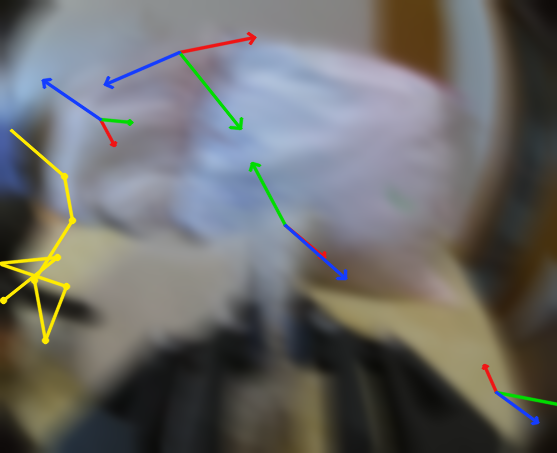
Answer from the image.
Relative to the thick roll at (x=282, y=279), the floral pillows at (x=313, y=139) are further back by 13.1 centimetres.
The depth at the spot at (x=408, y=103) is 22.4 centimetres.
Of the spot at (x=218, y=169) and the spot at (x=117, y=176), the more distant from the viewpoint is the spot at (x=117, y=176).
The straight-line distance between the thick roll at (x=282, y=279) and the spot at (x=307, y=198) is 15.1 centimetres.
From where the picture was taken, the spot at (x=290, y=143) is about 24.2 centimetres away.
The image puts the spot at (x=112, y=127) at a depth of 27.3 centimetres.
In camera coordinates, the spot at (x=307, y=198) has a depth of 24.0 centimetres.
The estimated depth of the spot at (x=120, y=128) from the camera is 27.6 centimetres.
